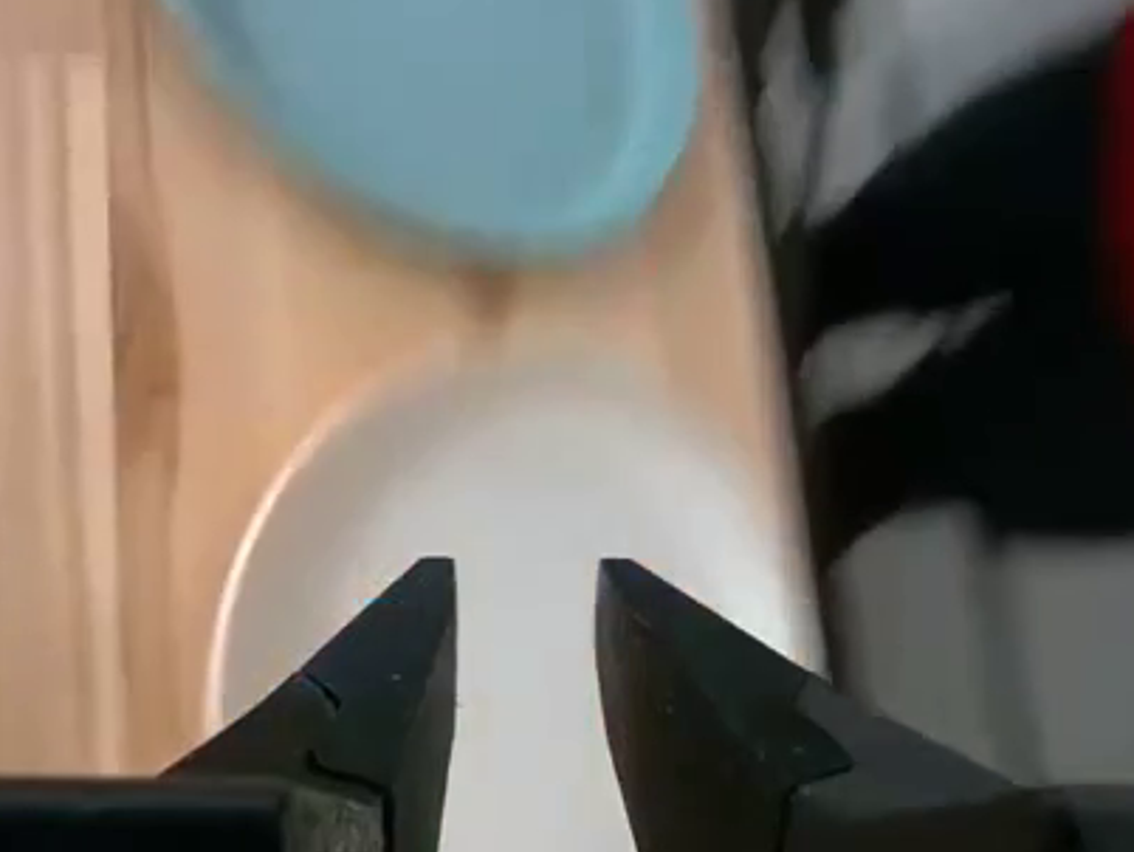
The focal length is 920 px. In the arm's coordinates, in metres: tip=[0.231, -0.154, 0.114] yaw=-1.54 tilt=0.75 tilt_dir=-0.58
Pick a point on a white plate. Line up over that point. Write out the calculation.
White plate: pixel (526, 472)
Going straight down, the gripper lands at: (234, 636)
Gap right in the image ~ 0.088 m
Gap up in the image ~ 0.051 m
Image right, in the arm's axes = (cos(yaw), sin(yaw)) = (cos(-1.54), sin(-1.54)) = (0.031, -1.000)
Image up, in the arm's axes = (-sin(yaw), cos(yaw)) = (1.000, 0.031)
Move = gap right * image right + gap up * image up = 0.088 * (0.031, -1.000) + 0.051 * (1.000, 0.031) = (0.054, -0.086) m
Goal = tip + move = (0.231, -0.154) + (0.054, -0.086) = (0.285, -0.240) m
Length of the move = sqrt(0.054**2 + (-0.086)**2) = 0.102 m
Lined up to begin with (within 0.02 m)? 0.102 >= 0.02, so no
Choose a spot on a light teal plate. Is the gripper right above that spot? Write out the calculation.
Light teal plate: pixel (458, 63)
Going straight down, the gripper lands at: (234, 636)
Gap right in the image ~ 0.061 m
Gap up in the image ~ 0.182 m
Image right, in the arm's axes = (cos(yaw), sin(yaw)) = (cos(-1.54), sin(-1.54)) = (0.031, -1.000)
Image up, in the arm's axes = (-sin(yaw), cos(yaw)) = (1.000, 0.031)
Move = gap right * image right + gap up * image up = 0.061 * (0.031, -1.000) + 0.182 * (1.000, 0.031) = (0.184, -0.055) m
Goal = tip + move = (0.231, -0.154) + (0.184, -0.055) = (0.415, -0.209) m
Length of the move = sqrt(0.184**2 + (-0.055)**2) = 0.192 m
Lined up (within 0.02 m)? 0.192 >= 0.02, so no
